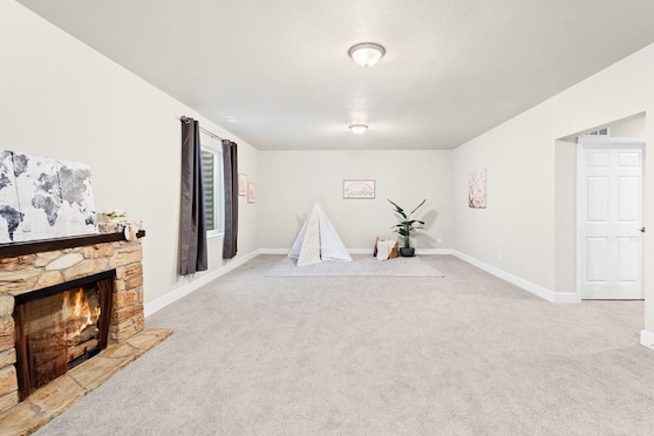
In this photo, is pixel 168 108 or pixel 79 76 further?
pixel 168 108

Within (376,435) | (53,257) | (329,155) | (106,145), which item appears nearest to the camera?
(376,435)

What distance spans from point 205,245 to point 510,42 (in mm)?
3833

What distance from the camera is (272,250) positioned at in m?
6.95

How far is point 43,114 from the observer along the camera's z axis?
2.07 metres

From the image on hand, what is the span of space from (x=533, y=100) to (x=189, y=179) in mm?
4189

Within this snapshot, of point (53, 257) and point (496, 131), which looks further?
point (496, 131)

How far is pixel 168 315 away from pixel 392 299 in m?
2.44

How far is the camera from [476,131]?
193 inches

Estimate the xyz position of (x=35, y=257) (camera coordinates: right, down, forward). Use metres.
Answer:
(-1.74, 0.23, 1.89)

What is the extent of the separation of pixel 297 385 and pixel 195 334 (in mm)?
1235

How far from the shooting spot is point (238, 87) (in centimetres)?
310

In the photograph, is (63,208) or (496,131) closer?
(63,208)

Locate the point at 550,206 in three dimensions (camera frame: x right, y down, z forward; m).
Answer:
(2.64, -0.14, 3.35)

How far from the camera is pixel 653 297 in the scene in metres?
2.23

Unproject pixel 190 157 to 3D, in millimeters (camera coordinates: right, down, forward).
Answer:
(-1618, -730, 3616)

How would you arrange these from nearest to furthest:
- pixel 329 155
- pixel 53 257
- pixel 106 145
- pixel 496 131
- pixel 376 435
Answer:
1. pixel 376 435
2. pixel 53 257
3. pixel 106 145
4. pixel 496 131
5. pixel 329 155

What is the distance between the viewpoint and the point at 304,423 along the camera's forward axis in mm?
1612

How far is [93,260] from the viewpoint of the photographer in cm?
228

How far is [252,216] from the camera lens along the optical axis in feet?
21.3

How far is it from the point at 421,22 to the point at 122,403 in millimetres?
2979

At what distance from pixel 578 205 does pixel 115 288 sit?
472cm

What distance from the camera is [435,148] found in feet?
21.2
